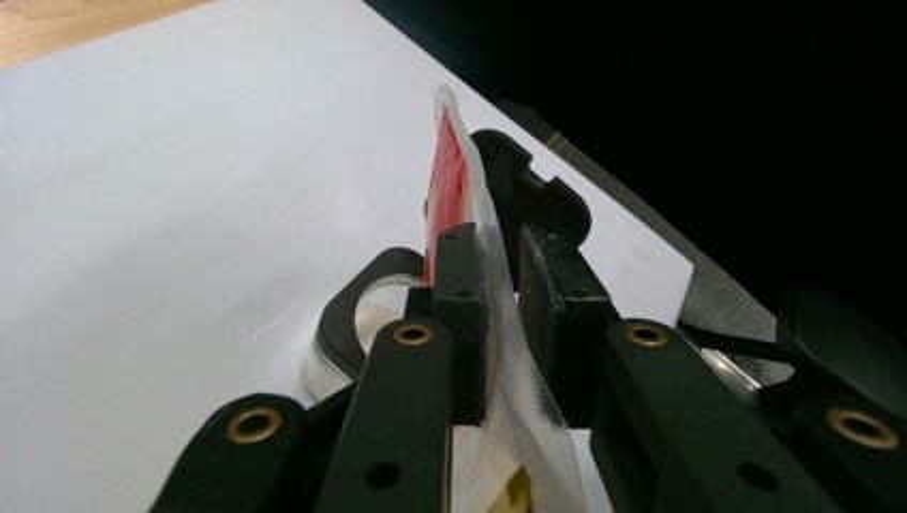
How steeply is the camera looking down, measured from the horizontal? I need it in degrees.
about 52 deg
